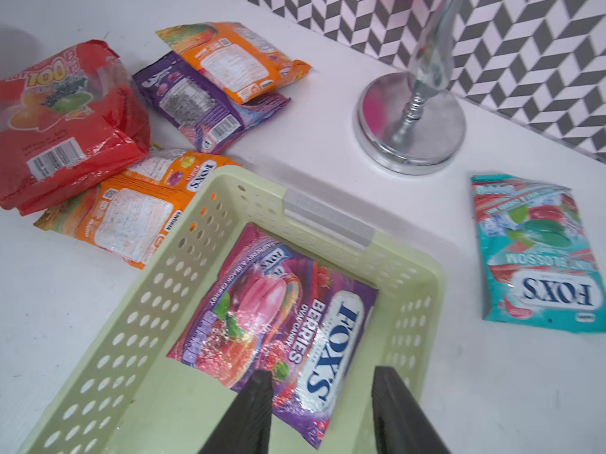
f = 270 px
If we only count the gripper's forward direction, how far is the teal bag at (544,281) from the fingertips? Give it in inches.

6.8

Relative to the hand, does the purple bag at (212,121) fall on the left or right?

left

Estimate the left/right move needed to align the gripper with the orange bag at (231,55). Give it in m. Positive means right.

-0.102

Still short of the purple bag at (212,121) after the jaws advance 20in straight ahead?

No

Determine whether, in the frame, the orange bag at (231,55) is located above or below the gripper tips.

Above

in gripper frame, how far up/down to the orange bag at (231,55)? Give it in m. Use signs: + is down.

-0.111

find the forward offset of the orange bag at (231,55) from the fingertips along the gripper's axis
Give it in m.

0.351

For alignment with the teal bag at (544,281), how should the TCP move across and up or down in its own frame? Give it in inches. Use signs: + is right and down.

9.9, 3.7

